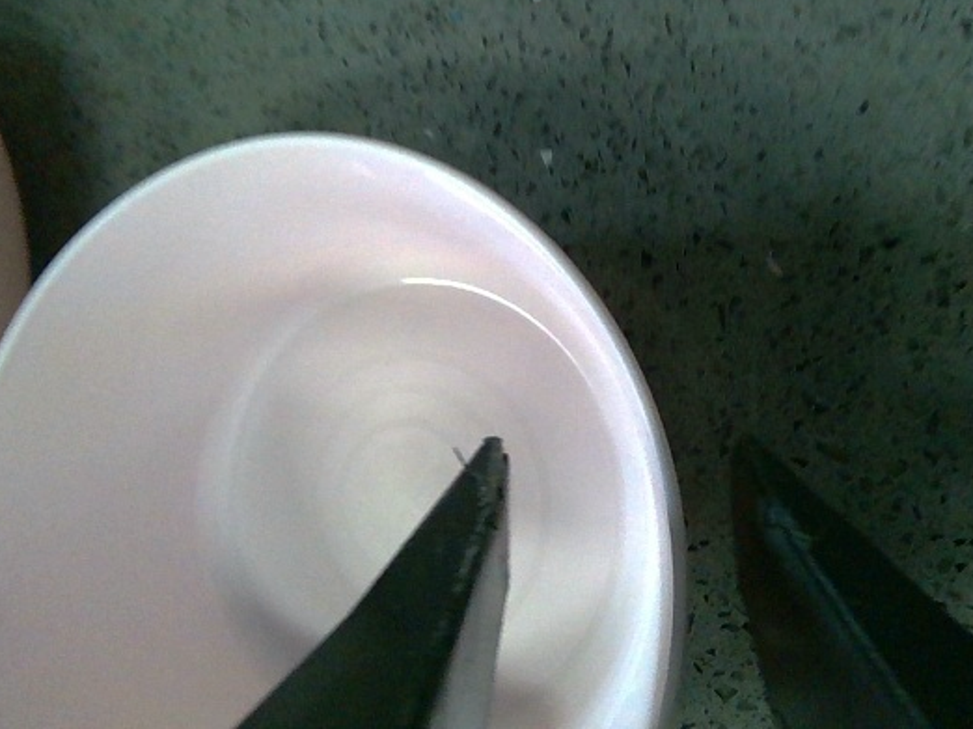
The left/right gap between the gripper fingers and the bowl located at column 246, row 379 measures 6.8 cm to the left.
The distance from the camera to the bowl located at column 246, row 379 is 14.4 cm.
